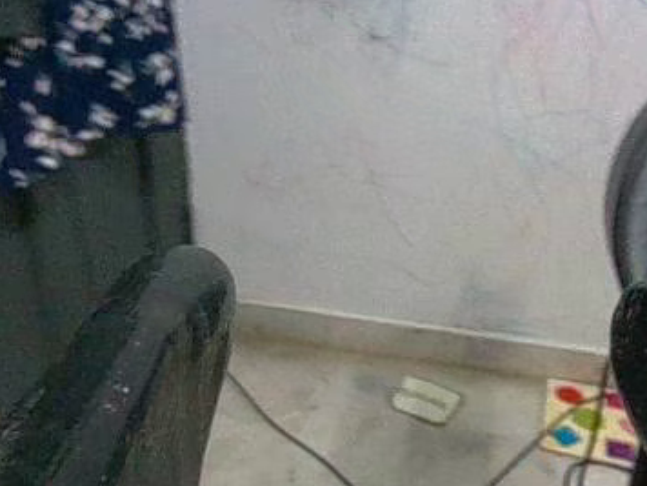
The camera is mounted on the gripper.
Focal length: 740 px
What's the 3D distance point <100, 126> to point <169, 86>?
Answer: 10.8 cm
I want to know how far point <169, 86> is from the camera.
Answer: 104.2 cm
In this image, which is closer: point <22, 410> or point <100, 126>?
Answer: point <22, 410>
Give me the depth of point <497, 474>.
Answer: 115.0 cm
From point <22, 410>, how far is point <51, 257>?
Answer: 100.1 cm
Please tell me the depth of point <51, 257> as seen from the camera.
Answer: 101.0 cm
How far do you reckon point <108, 341> is from point <497, 474>?
Answer: 117.3 cm
